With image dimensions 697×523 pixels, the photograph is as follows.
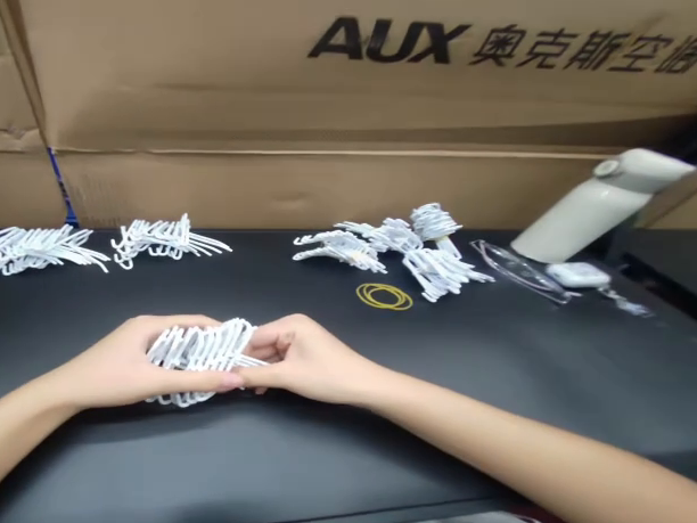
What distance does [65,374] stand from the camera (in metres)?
0.171

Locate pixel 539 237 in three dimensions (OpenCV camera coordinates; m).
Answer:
(0.237, -0.039, 0.594)

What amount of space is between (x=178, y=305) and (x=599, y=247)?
600mm

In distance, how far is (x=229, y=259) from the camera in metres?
0.401

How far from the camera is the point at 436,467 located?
0.266 meters

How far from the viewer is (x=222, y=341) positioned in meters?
0.223

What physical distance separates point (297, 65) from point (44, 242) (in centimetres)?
31.9

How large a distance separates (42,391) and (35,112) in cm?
32.4

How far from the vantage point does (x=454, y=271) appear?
444 mm

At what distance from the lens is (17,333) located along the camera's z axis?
24.2cm

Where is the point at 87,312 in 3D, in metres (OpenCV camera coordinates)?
(-0.246, 0.064, 0.286)

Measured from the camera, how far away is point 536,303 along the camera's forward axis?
510mm

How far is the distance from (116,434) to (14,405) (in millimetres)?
82

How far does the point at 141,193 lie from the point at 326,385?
335 millimetres

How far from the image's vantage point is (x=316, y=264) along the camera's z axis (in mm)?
447

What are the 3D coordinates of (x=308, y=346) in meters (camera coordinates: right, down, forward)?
(-0.027, 0.078, 0.248)

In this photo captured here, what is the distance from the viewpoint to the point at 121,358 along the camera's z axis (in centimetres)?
19.2
